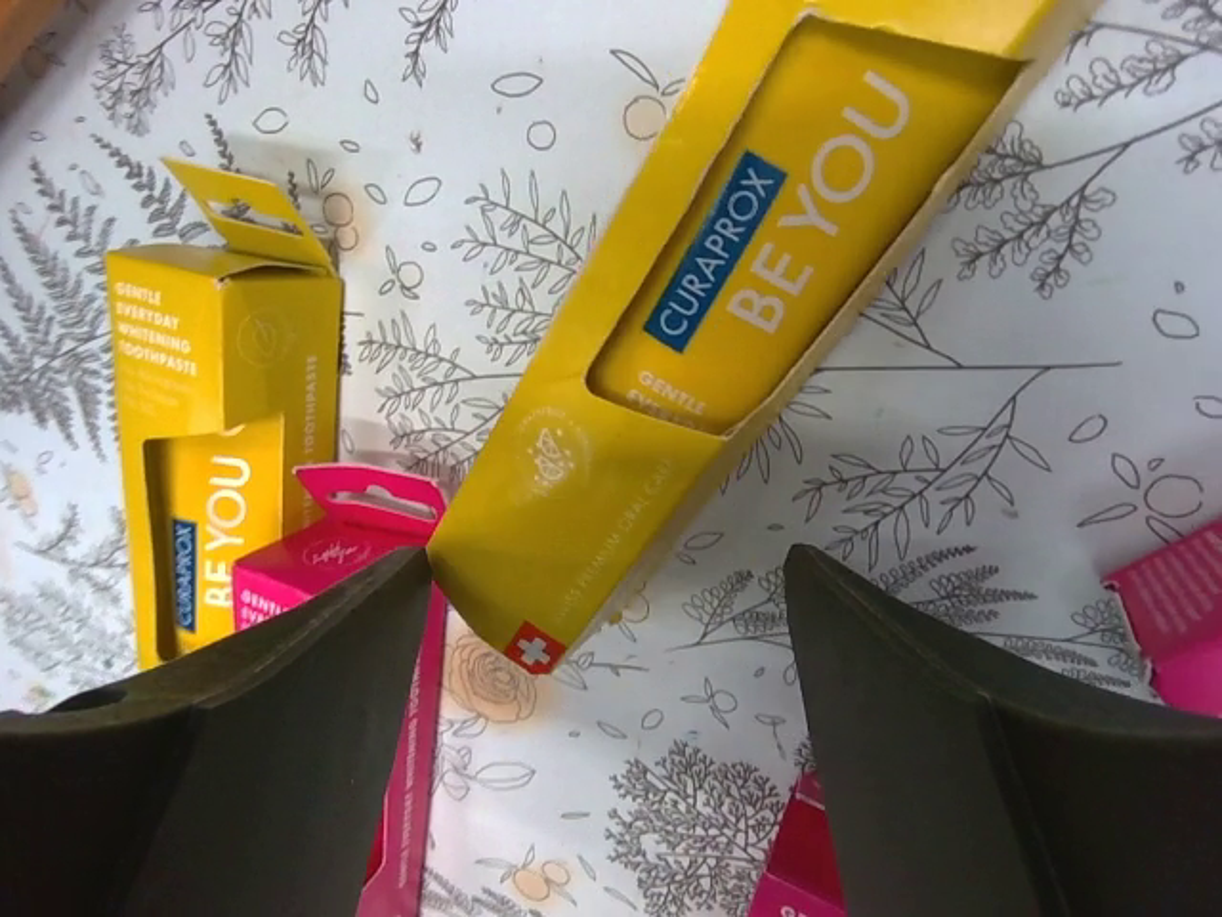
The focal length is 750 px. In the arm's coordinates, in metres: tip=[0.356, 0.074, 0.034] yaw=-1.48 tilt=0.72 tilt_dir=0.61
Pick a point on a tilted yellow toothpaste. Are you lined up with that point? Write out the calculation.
Tilted yellow toothpaste: at (764, 287)
Where the gripper would land if lowered vertically: (604, 563)
Error right in the picture ≈ 0.032 m
Error up in the picture ≈ 0.054 m
Picture right, in the arm's axes = (cos(yaw), sin(yaw)) = (cos(-1.48), sin(-1.48)) = (0.091, -0.996)
Picture up, in the arm's axes = (-sin(yaw), cos(yaw)) = (0.996, 0.091)
Move = error right × picture right + error up × picture up = 0.032 × (0.091, -0.996) + 0.054 × (0.996, 0.091) = (0.057, -0.027) m
Target = tip + move = (0.356, 0.074) + (0.057, -0.027) = (0.413, 0.047) m
Distance to move = √(0.057² + (-0.027)²) = 0.063 m
Lined up (within 0.02 m)? 0.063 ≥ 0.02, so no
